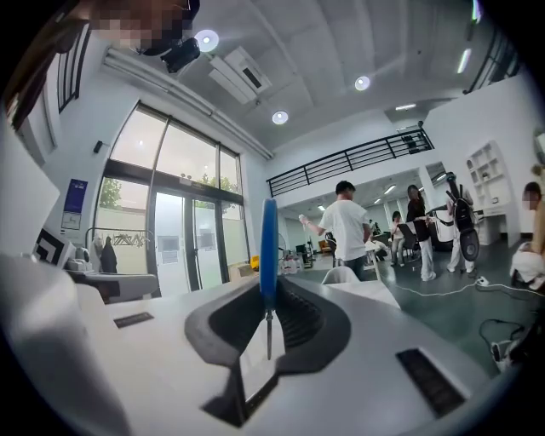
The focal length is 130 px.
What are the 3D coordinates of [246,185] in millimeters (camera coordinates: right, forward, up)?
(-869, 4010, 973)

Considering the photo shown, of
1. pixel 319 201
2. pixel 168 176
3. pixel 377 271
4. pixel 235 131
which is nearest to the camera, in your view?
pixel 377 271

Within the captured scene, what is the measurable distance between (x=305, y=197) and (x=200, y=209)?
3065 millimetres

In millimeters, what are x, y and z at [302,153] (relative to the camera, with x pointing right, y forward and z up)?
(1076, 4402, 2281)

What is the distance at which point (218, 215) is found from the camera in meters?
3.096

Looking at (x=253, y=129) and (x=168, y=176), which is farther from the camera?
(x=253, y=129)

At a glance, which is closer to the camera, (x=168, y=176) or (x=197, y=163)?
(x=168, y=176)

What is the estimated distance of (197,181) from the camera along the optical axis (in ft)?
9.167

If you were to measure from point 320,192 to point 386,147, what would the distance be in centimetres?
259.5

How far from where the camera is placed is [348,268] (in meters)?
1.073

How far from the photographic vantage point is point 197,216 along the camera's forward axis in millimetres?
2591

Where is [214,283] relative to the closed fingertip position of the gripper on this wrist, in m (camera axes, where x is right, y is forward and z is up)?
(-1.294, 2.361, -1.452)

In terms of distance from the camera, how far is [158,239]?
5.870 feet

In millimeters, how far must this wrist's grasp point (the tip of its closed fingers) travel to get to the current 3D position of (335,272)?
1357

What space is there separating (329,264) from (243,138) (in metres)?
5.553

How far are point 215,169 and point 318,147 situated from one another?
3.485m

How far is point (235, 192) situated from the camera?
13.098ft

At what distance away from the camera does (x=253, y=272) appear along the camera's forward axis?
2931mm

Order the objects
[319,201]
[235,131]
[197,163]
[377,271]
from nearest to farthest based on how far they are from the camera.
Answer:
1. [377,271]
2. [197,163]
3. [235,131]
4. [319,201]

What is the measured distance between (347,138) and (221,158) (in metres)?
4.212

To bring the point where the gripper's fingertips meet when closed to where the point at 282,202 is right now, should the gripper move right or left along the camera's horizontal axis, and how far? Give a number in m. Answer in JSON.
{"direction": "right", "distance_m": 0.316}

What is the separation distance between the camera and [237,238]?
354.3 centimetres

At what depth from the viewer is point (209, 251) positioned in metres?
2.644

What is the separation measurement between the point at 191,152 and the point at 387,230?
28.398 feet

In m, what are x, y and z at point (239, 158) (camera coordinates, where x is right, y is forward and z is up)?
(-1.238, 4.386, 2.075)

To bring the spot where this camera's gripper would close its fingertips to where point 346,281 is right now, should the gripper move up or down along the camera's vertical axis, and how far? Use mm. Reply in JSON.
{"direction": "down", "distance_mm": 579}

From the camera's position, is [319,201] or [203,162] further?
[319,201]
